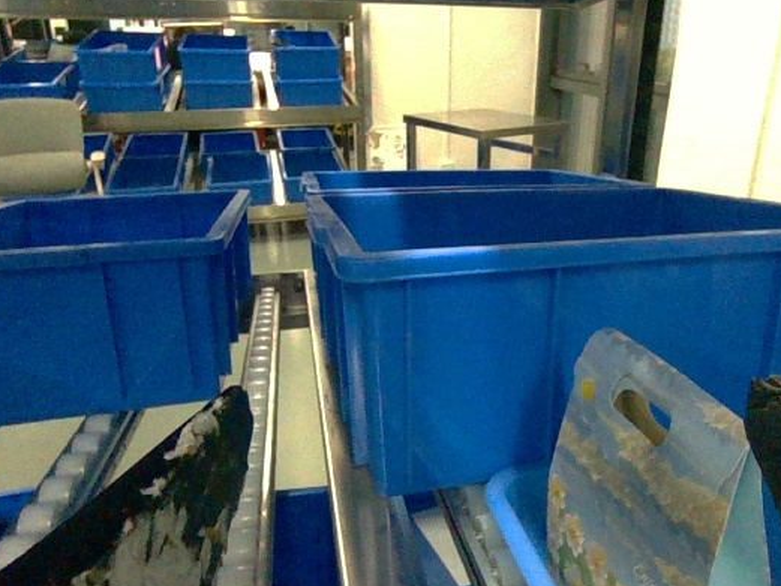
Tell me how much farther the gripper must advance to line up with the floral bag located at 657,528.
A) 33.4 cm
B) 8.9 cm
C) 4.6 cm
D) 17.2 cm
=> B
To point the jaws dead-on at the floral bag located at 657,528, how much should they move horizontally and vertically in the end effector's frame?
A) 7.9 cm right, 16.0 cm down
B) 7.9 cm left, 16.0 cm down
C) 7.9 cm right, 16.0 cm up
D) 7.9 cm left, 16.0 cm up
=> A
